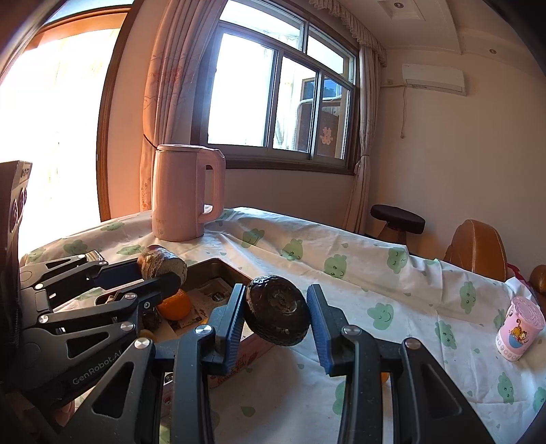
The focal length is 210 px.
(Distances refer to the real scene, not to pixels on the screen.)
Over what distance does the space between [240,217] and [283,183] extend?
1.176m

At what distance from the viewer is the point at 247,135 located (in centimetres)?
137.2

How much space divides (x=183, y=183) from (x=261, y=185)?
1.097 meters

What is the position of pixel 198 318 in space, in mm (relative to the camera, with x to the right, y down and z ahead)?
(-101, 108, 246)

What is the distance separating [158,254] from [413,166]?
254.3 centimetres

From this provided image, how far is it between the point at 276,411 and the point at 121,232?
49.2 centimetres

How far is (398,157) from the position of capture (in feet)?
6.635

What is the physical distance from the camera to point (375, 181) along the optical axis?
7.553 feet

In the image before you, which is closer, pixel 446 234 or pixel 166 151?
pixel 166 151

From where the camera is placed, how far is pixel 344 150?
82.18 inches

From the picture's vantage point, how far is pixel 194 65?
0.765 m

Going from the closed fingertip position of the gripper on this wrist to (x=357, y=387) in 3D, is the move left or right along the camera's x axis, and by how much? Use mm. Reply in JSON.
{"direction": "right", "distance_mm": 23}

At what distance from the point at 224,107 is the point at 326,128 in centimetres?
112.2

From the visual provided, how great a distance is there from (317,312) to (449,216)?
245.5cm

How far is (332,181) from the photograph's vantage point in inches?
78.51

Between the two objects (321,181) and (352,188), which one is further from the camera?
(352,188)

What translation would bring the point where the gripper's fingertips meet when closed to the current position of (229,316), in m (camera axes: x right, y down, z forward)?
(-0.022, 0.000, -0.042)

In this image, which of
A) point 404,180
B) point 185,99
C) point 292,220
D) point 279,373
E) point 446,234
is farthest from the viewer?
point 404,180

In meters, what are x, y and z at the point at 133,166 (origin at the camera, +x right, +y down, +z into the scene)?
(-0.732, -0.357, 0.860)

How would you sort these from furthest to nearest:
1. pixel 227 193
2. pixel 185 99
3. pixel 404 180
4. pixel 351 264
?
pixel 404 180 > pixel 227 193 > pixel 185 99 > pixel 351 264

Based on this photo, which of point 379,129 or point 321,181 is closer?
point 321,181

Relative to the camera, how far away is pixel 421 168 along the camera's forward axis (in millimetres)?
1837

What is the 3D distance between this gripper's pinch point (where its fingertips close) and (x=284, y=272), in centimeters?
24.7

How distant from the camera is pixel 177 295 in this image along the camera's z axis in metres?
0.231

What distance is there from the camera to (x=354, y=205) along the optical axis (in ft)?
7.340

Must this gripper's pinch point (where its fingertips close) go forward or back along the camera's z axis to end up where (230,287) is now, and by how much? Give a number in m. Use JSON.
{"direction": "forward", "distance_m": 0.179}

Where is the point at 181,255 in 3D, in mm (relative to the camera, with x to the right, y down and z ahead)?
(-185, 39, 384)
